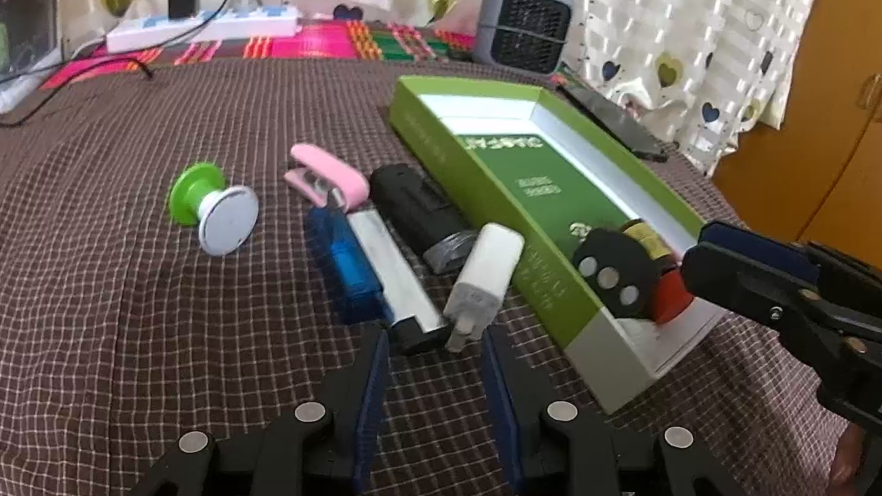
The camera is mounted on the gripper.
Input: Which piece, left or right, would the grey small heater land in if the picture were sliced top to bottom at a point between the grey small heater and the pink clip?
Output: right
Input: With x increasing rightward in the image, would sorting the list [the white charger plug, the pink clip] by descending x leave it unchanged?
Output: yes
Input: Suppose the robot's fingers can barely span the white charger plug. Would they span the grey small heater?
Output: no
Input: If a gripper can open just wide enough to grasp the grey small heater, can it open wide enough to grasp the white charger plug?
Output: yes
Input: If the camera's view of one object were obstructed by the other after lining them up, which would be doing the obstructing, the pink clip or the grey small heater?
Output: the pink clip
